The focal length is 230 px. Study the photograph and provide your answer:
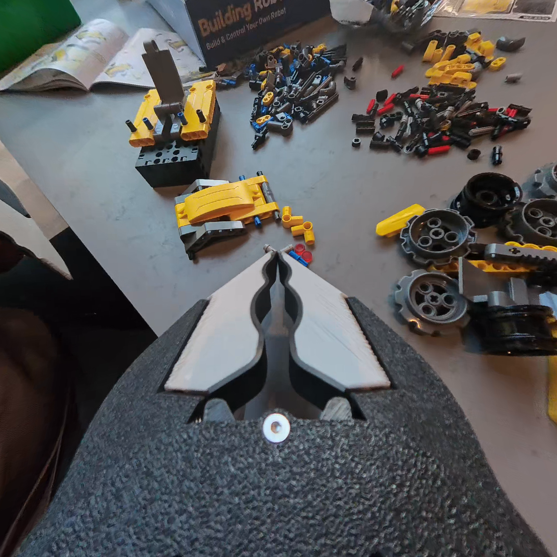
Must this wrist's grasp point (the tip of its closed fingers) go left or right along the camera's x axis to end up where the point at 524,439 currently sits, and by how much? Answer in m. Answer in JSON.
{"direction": "right", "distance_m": 0.119}

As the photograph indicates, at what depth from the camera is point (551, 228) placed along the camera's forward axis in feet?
0.469

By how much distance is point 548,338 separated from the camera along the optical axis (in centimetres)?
10.3

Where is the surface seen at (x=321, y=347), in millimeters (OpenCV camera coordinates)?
(14, 22, 75)

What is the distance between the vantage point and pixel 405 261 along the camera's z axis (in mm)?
158

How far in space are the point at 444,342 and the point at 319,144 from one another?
0.188 m

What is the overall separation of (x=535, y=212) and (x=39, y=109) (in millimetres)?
545

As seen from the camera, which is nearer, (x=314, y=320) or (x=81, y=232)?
(x=314, y=320)

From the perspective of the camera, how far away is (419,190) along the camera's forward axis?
0.179 meters

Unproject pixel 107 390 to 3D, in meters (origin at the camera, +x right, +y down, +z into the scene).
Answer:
(-0.172, 0.113, 0.236)

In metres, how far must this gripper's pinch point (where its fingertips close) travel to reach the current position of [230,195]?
0.068

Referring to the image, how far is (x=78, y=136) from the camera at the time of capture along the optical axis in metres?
0.277

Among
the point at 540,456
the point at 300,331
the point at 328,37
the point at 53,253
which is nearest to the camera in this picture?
the point at 300,331

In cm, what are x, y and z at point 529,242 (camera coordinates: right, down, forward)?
(15.3, -2.2, 14.2)

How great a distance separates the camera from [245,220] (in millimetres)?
183

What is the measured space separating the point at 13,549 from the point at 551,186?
45.9 centimetres

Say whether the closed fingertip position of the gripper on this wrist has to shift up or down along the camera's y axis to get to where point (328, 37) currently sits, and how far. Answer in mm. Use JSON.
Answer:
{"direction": "up", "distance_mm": 282}

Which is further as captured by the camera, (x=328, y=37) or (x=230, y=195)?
(x=328, y=37)

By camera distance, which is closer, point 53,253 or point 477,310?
point 477,310

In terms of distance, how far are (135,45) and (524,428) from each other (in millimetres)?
553

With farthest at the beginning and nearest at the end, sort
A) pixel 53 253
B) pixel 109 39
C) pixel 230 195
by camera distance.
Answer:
pixel 109 39, pixel 53 253, pixel 230 195

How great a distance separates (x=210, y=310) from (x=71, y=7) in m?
0.649

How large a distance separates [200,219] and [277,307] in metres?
0.090

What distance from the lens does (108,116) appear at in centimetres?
28.4

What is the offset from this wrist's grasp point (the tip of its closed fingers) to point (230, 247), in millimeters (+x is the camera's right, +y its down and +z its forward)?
(-37, -10, 30)

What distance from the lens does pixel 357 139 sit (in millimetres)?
205

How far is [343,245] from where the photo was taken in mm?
170
